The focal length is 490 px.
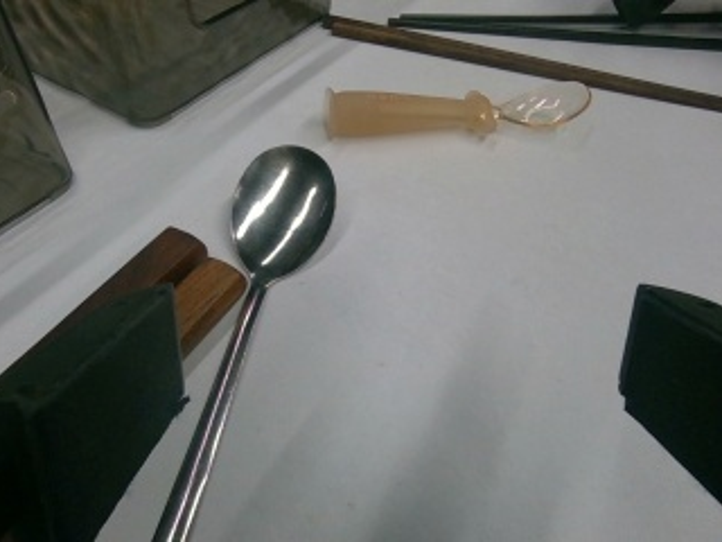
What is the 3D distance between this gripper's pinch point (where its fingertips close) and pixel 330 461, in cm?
5.1

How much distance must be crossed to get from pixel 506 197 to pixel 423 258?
5.4 cm

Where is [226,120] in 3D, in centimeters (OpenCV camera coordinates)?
(-6.1, -6.8, 22.0)

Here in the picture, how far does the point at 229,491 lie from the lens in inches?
4.92

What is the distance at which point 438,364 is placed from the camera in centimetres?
15.5

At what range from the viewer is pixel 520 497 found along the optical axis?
5.22 inches

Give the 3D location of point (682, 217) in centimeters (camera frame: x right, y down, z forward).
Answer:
(14.1, -2.3, 21.5)

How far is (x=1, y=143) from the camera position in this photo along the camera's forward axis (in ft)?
0.503

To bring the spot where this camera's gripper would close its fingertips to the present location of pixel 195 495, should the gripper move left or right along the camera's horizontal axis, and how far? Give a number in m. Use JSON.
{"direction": "left", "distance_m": 0.051}

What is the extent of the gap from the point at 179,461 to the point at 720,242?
0.224m

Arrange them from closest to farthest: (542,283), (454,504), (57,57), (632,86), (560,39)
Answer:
(454,504)
(542,283)
(57,57)
(632,86)
(560,39)

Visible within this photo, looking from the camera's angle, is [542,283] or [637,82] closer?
[542,283]

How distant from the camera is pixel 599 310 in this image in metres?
0.177

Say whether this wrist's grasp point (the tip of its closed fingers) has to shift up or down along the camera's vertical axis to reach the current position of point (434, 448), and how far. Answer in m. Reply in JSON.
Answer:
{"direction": "down", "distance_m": 0.043}

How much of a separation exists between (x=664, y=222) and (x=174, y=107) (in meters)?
0.219

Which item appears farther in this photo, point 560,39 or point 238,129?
point 560,39

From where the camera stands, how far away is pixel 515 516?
129 mm

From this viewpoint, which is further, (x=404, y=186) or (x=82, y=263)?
(x=404, y=186)

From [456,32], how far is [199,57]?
16.7cm

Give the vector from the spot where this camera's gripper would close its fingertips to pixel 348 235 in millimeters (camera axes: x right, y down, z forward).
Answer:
(-13, -21, 72)

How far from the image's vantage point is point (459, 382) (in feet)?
0.500

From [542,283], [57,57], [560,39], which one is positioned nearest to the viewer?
[542,283]

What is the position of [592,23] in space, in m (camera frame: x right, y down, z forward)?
(0.157, -0.168, 0.332)

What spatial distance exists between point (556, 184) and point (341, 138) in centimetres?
9.8

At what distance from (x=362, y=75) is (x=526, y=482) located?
0.680ft

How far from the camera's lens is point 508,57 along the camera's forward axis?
279 millimetres

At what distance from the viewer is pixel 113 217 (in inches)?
7.00
